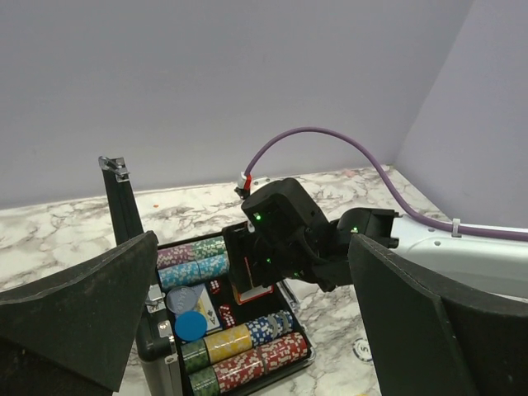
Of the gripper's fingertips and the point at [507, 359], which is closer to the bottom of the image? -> the point at [507, 359]
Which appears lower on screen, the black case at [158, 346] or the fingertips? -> the black case at [158, 346]
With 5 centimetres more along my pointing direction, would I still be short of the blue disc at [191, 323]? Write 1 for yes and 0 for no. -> 1
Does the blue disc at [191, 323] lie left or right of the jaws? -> left
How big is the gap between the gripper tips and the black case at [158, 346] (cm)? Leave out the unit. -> 18.4
